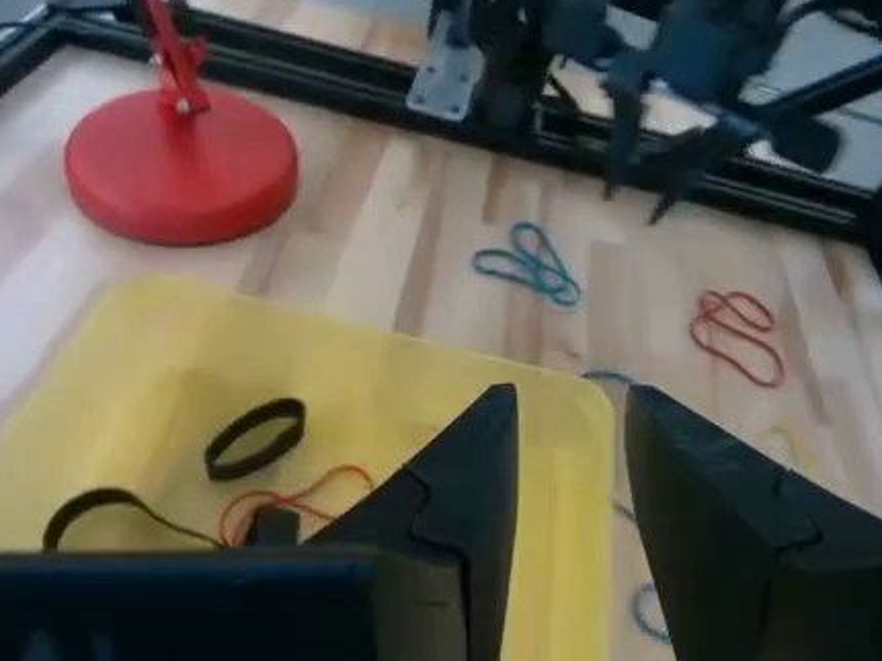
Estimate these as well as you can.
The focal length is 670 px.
[request] Measured only along the gripper's pointing direction, how far away from the fingertips is the translucent yellow bin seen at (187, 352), in meters?
[reply] approximately 0.231 m
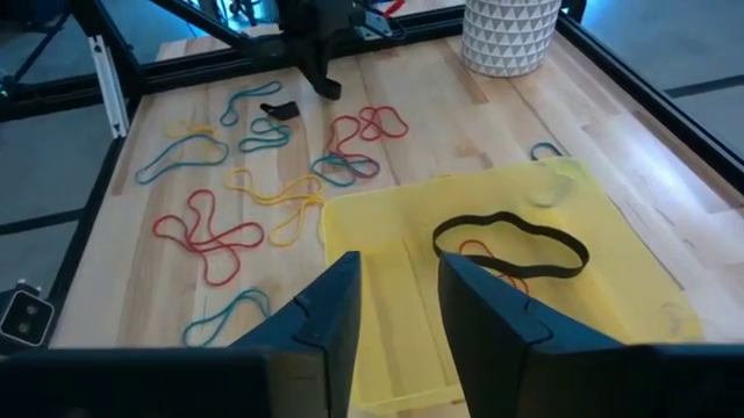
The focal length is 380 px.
[request] Measured only along the gripper's pointing direction, how far away from the fingertips is the translucent yellow bin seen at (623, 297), in meters?
[reply] approximately 0.181 m
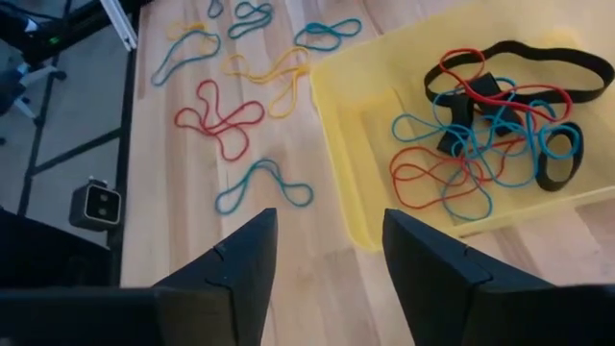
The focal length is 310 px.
[request] Measured only along the gripper's pointing direction, how far away from the fingertips is the translucent yellow bin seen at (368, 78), in meters?
[reply] approximately 0.237 m
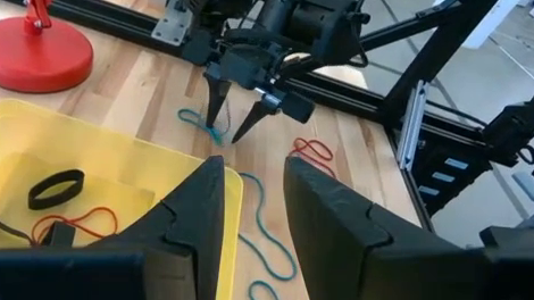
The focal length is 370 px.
[request] Measured only along the gripper's pointing direction, how far away from the fingertips is the translucent yellow bin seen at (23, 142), in meters?
[reply] approximately 0.250 m
